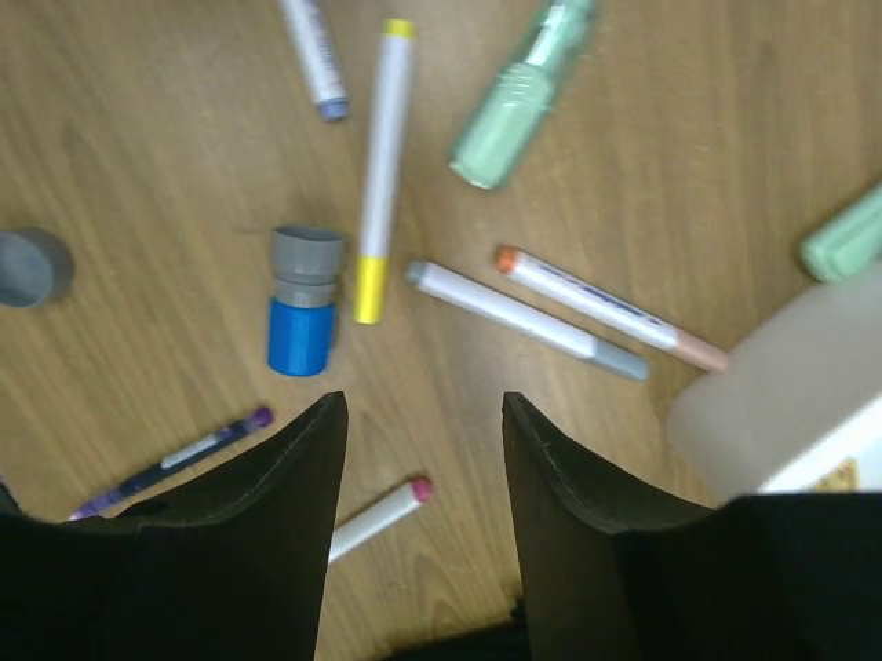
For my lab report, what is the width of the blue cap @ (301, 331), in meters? 0.026 metres
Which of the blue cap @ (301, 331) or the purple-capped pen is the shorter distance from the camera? the blue cap
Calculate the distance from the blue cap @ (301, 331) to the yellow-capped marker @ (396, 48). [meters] 0.117 metres
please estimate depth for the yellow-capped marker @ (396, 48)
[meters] 0.206 metres
